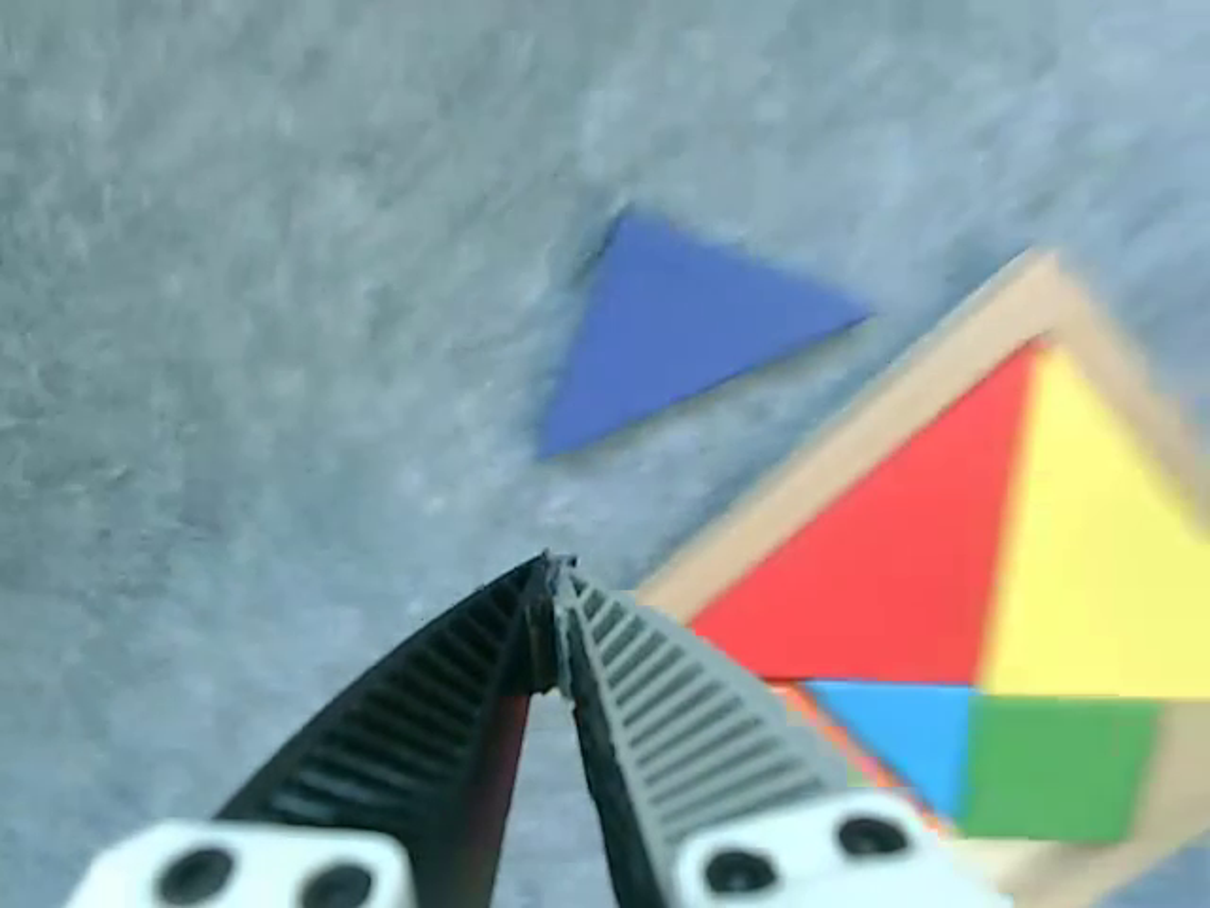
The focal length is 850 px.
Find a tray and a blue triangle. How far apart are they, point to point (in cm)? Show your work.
Tray: at (889, 405), depth ≈ 15.0 cm
Blue triangle: at (672, 322), depth ≈ 15.6 cm
Offset in the image plane ≈ 4.1 cm
Depth offset = 15.6 - 15.0 = 0.6 cm
Distance = √(offset in the image plane² + depth offset²) = √(4.1² + 0.6²) = 4.1 cm
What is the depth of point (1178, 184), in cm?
14.4
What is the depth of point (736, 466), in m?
0.166
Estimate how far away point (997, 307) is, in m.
0.143
